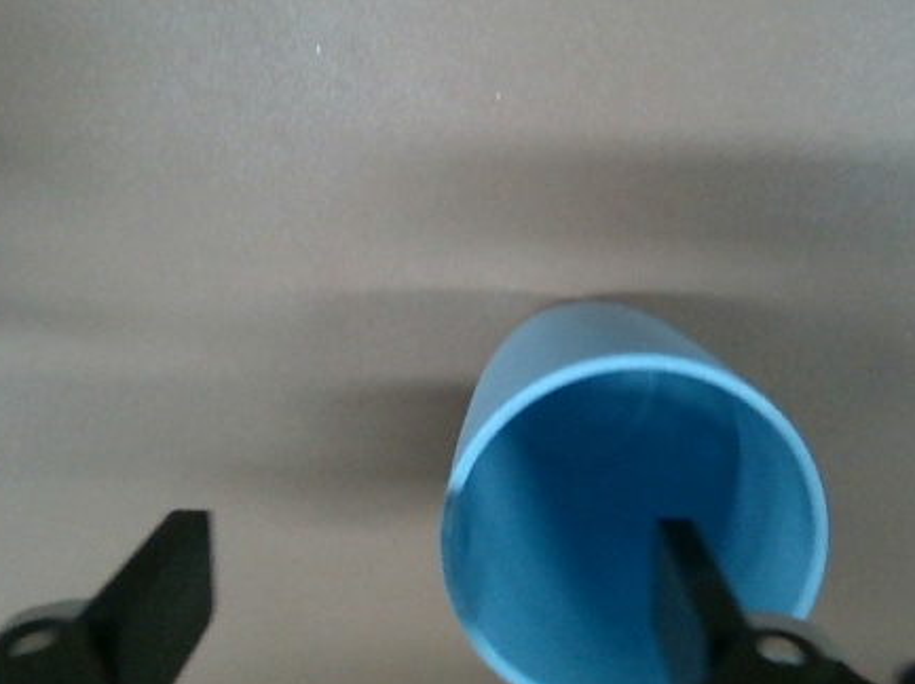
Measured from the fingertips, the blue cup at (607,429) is 119 millimeters away.
